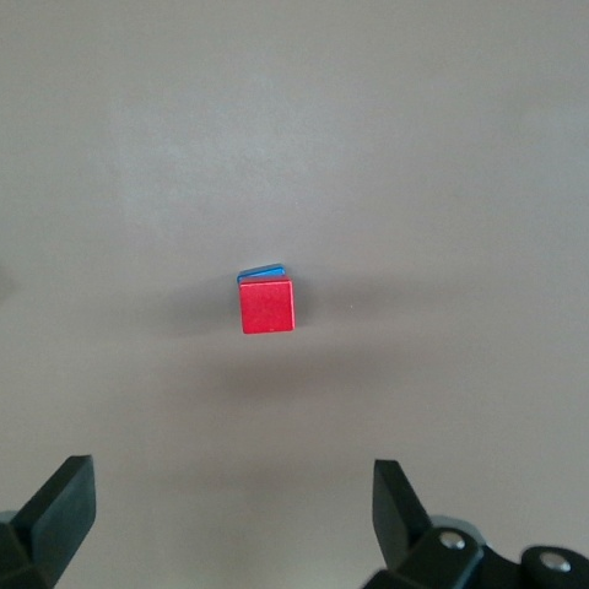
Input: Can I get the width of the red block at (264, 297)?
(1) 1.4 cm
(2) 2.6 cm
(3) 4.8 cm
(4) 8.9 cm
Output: (3) 4.8 cm
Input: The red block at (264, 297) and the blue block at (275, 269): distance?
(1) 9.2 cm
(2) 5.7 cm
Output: (2) 5.7 cm
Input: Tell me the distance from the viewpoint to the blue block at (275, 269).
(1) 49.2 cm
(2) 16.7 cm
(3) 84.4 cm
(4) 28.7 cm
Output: (1) 49.2 cm
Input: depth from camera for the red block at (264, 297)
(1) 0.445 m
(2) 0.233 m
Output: (1) 0.445 m
